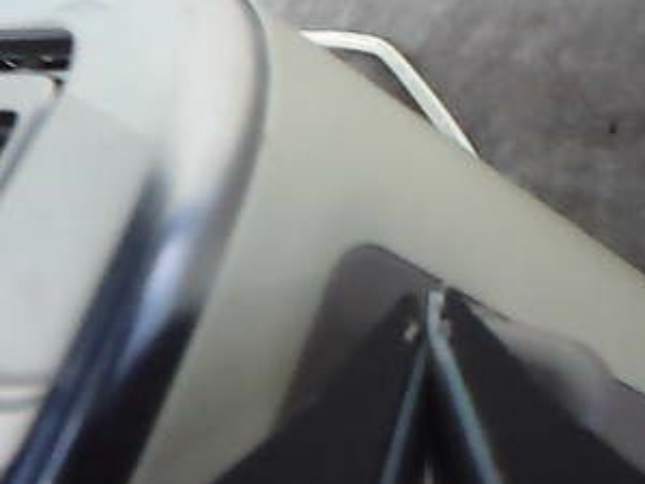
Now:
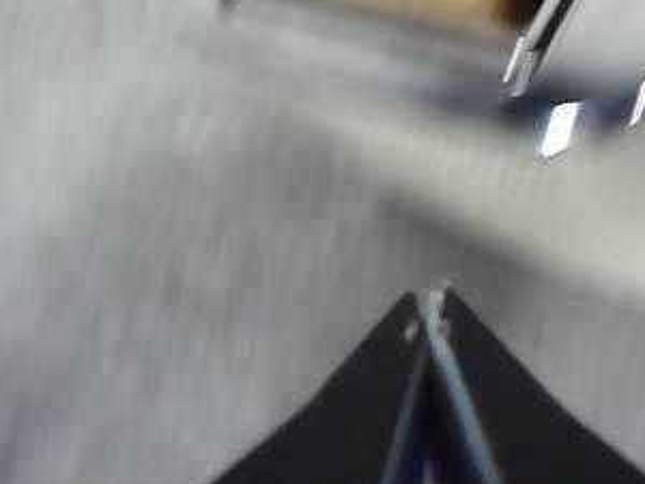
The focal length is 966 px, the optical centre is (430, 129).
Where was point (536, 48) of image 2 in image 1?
out of view
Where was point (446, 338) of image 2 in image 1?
on the gripper
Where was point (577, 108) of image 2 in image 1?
out of view
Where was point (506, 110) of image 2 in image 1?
out of view
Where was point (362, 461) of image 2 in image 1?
on the gripper
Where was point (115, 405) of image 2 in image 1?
out of view
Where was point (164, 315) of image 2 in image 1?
out of view
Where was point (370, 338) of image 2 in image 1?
on the gripper
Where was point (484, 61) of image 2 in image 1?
out of view
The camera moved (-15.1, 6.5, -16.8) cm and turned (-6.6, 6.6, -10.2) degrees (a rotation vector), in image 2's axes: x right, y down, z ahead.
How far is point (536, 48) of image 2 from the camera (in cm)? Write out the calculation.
Match in image 1: out of view, so can't triangulate
Depth ~ 29.8 cm
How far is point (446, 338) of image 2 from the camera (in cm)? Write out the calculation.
Match in image 1: it moves with the camera, so can't triangulate
Depth ~ 11.3 cm
